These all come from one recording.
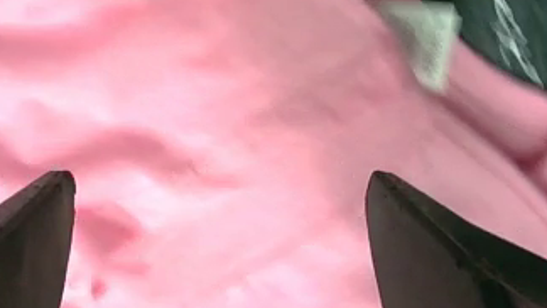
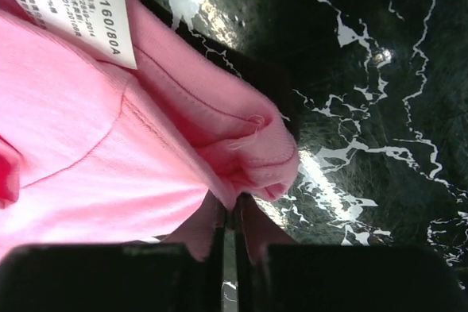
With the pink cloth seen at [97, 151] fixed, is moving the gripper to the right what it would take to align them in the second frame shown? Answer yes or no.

no

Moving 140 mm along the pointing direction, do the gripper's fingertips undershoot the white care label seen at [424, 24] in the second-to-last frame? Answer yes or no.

no

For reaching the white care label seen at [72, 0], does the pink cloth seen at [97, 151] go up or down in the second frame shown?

up

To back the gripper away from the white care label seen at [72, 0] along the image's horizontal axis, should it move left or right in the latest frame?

right

